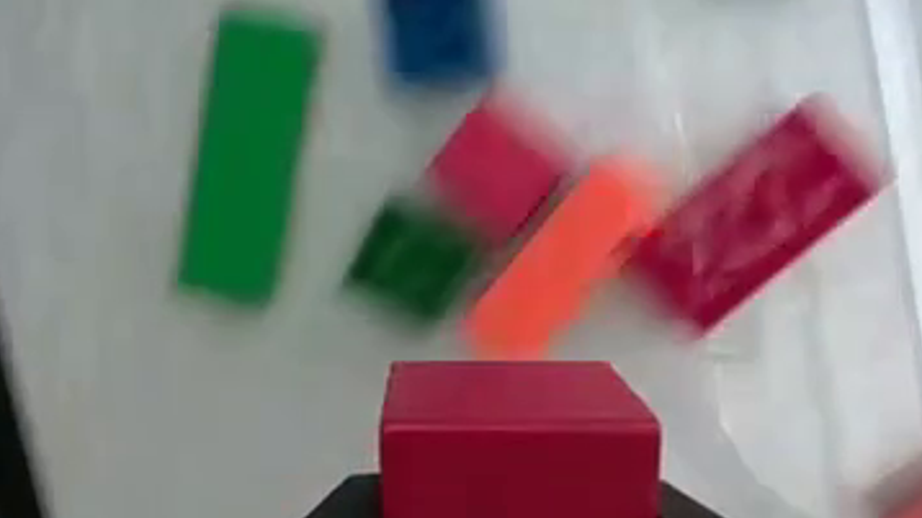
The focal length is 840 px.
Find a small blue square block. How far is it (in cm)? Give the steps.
Position in the image: (439, 32)
Endpoints: (387, 30), (487, 17)
Size in the image = √((487 - 387)² + (30 - 17)²) = 101 px
Actual size ≈ 2.8 cm
Depth = focal length × actual size / size in the image = 840 × 2.8 / 101 = 23.3 cm
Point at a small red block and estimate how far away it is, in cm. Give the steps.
Position in the image: (518, 439)
Endpoints: (385, 514), (655, 514)
Size in the image = 655 - 385 = 270 px
Actual size ≈ 2.9 cm
Depth = focal length × actual size / size in the image = 840 × 2.9 / 270 = 9.0 cm
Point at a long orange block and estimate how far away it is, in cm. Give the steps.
Position in the image: (575, 251)
Endpoints: (534, 238), (593, 288)
Size in the image = √((593 - 534)² + (288 - 238)²) = 77 px
Actual size ≈ 2.1 cm
Depth = focal length × actual size / size in the image = 840 × 2.1 / 77 = 22.9 cm
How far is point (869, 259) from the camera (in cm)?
24.2
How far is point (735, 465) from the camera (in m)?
0.26
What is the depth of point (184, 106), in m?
0.28
